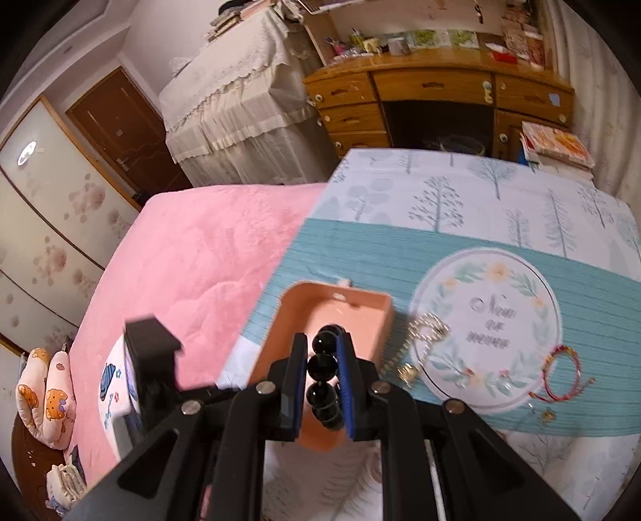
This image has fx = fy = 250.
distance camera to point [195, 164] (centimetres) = 172.5
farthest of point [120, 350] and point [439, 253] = point [120, 350]
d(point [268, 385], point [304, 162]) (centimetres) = 136.7
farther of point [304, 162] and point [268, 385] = point [304, 162]
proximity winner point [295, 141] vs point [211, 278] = point [211, 278]
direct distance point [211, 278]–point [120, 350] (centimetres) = 42.0
